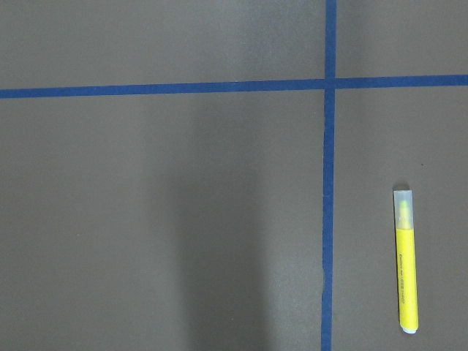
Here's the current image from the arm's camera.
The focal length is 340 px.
Input: What's the biggest dimension of the yellow marker pen seen at (407, 263)?
A. 6.7 centimetres
B. 3.3 centimetres
C. 13.8 centimetres
D. 1.6 centimetres
Output: C
